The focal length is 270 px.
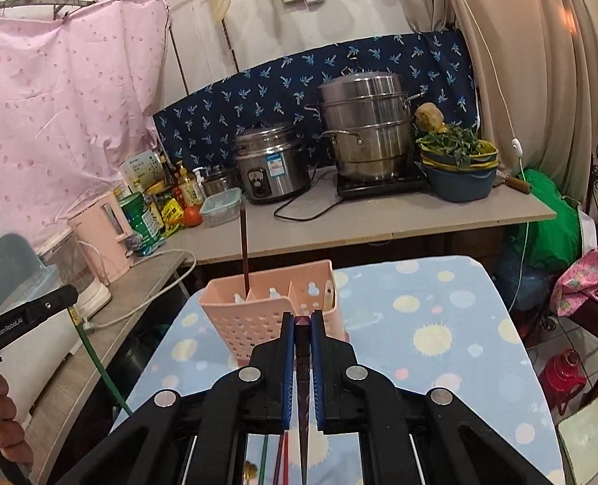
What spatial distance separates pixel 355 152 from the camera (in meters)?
0.74

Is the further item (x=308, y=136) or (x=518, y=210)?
(x=308, y=136)

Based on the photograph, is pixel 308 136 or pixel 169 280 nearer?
pixel 169 280

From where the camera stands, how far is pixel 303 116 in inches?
41.36

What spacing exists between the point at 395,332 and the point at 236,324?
0.24 m

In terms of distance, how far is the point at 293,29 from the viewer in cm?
93.3

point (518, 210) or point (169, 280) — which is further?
point (169, 280)

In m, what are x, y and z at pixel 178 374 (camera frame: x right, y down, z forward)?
(-0.224, 0.242, 0.427)

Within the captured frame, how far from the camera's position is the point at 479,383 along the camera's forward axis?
267 mm

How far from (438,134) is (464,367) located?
0.61 metres

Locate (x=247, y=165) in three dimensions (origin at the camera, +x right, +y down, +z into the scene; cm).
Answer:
(-17.6, -26.3, 89.7)

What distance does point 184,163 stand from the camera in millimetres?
1254

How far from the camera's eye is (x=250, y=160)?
88.4 centimetres

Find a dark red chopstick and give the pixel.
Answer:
(303, 424)

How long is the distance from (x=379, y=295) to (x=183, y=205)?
92.5 cm

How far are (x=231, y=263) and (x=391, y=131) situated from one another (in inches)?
23.07

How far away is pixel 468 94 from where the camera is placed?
0.78 meters

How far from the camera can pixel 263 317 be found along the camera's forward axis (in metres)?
0.34

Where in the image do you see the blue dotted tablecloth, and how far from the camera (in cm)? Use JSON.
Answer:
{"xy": [433, 332], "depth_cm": 37.2}
